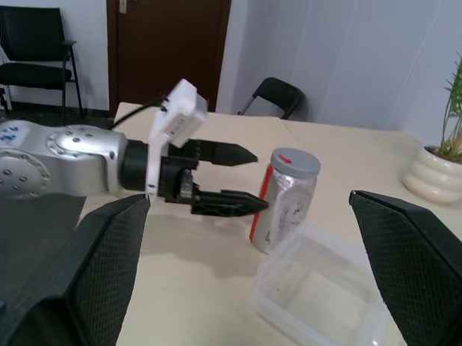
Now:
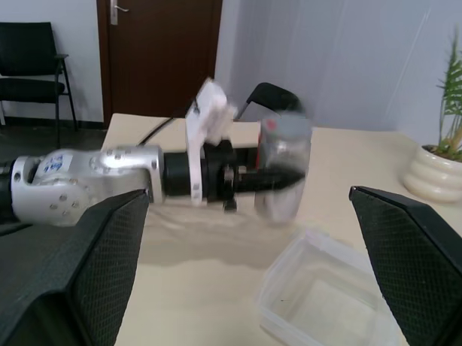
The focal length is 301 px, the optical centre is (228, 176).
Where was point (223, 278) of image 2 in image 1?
[222, 266]
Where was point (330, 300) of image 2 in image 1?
[325, 291]
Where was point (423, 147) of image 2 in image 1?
[425, 147]
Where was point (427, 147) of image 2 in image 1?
[429, 148]
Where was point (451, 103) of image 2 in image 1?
[456, 105]
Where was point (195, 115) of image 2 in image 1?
moved
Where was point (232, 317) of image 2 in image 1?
[229, 302]
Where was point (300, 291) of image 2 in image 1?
[296, 281]
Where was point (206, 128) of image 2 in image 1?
moved
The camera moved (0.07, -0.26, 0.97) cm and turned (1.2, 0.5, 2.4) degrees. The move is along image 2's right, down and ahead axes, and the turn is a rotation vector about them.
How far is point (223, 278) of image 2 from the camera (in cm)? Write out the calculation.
In image 1: (222, 266)
Lens distortion: small
With the camera's turn undone = (222, 266) rotated by (-1.2, -0.5, -2.4) degrees = (223, 273)
Disparity in y = 273 − 278 = -5 px, too small to triangulate
Depth ≈ 30.1 cm
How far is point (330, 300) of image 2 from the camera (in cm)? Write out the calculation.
In image 1: (325, 291)
Lens distortion: small
With the camera's turn undone = (325, 291) rotated by (-1.2, -0.5, -2.4) degrees = (328, 294)
Disparity in y = 294 − 300 = -6 px, too small to triangulate
Depth ≈ 29.5 cm
